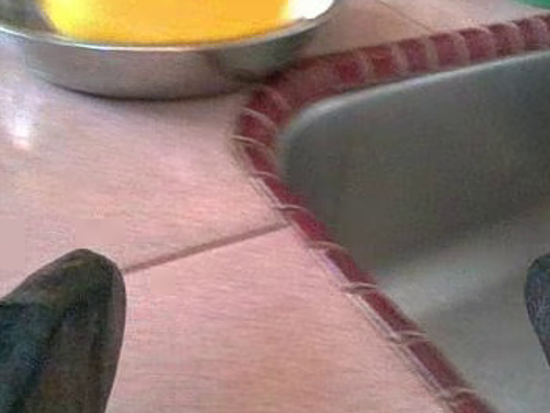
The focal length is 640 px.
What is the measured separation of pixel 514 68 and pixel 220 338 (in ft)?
0.832

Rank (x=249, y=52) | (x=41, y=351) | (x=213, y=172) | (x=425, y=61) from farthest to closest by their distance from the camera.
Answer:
(x=425, y=61) → (x=249, y=52) → (x=213, y=172) → (x=41, y=351)

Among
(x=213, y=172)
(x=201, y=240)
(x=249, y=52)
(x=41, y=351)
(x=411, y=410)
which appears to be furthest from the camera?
(x=249, y=52)

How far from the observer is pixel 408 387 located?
0.142 meters

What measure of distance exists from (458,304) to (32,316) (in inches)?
13.25

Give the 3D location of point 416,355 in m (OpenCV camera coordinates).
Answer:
(0.034, 0.036, 0.151)

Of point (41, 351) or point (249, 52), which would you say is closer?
point (41, 351)

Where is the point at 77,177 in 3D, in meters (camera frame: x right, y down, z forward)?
(-0.063, -0.009, 0.202)

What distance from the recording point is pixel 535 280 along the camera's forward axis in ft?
0.327

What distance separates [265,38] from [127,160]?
69mm

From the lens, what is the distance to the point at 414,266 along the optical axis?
0.376 metres

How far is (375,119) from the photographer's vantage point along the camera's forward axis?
0.988 feet

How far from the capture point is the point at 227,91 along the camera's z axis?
0.254m

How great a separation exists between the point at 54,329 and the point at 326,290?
0.339ft

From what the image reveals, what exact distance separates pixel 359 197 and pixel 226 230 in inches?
6.01

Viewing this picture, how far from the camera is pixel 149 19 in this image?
0.719ft

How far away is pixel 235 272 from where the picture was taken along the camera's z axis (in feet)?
0.557

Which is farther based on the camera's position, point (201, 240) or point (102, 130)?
point (102, 130)

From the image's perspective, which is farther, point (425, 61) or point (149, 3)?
point (425, 61)

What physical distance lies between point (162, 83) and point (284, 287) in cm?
10.7

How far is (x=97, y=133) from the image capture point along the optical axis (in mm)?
225

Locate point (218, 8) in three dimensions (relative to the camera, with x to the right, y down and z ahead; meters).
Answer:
(-0.019, -0.068, 0.221)

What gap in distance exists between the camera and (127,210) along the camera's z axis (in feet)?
0.620
